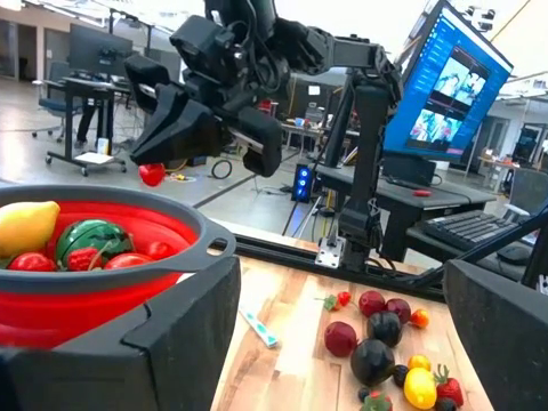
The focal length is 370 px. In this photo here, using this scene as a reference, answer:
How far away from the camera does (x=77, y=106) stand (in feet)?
12.87

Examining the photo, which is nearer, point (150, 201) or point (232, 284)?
point (232, 284)

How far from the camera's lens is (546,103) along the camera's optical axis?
13.308 feet

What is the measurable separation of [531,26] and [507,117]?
1.01 metres

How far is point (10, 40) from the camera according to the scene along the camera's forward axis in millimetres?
5183

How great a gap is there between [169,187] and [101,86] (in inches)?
47.57

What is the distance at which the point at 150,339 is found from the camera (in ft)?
0.20

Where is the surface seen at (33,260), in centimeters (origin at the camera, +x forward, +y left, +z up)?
(29.5, 18.0, -4.2)

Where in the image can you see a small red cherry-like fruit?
(150,175)

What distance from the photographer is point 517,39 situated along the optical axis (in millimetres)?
3951

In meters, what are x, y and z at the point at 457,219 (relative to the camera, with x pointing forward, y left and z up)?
(1.006, -0.523, -0.041)

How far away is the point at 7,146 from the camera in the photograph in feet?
12.13

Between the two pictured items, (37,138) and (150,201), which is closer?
(150,201)

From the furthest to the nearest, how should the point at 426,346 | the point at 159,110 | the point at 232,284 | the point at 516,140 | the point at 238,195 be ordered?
the point at 516,140
the point at 238,195
the point at 426,346
the point at 159,110
the point at 232,284

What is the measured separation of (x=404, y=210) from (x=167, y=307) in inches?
38.91

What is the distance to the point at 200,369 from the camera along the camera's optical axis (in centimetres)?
8.0

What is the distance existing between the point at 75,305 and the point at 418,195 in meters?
1.01

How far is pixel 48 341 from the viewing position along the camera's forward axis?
245 millimetres
